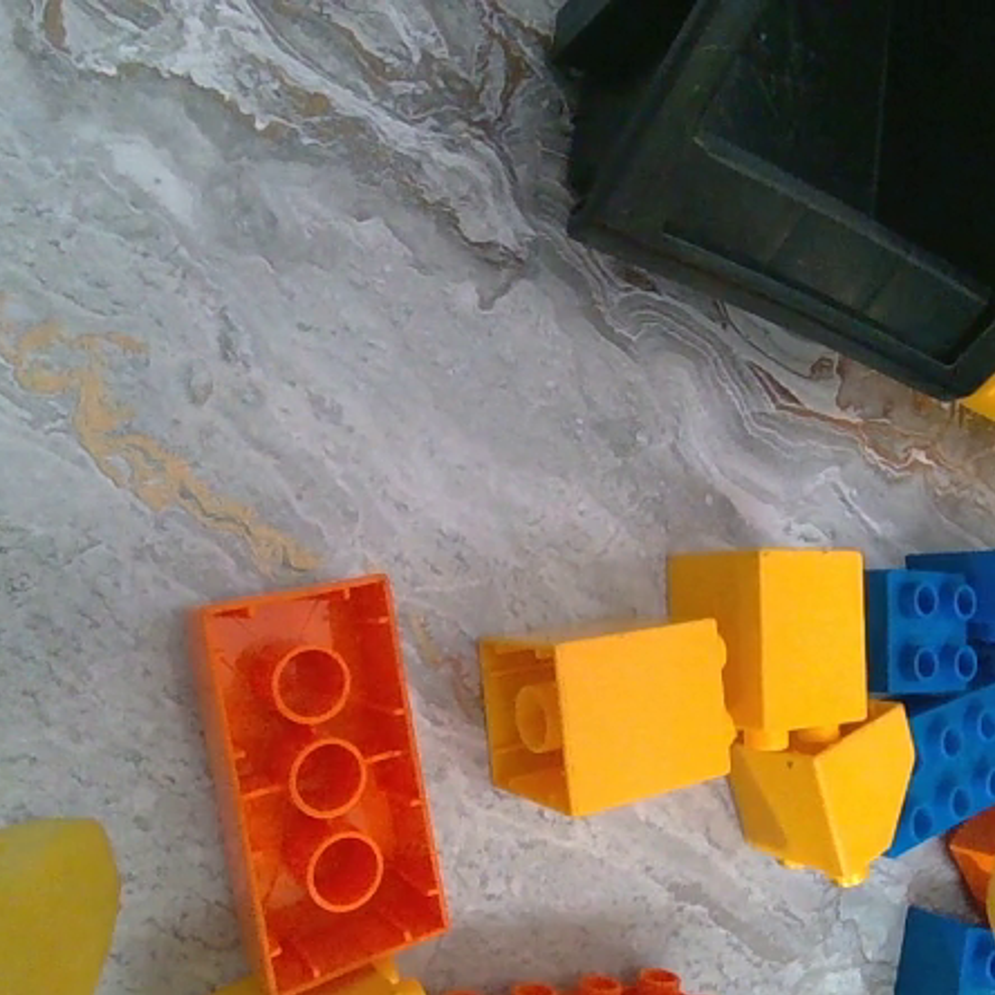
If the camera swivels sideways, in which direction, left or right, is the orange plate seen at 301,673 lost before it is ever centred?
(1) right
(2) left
1

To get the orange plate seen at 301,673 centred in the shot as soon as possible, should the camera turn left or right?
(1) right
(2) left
2

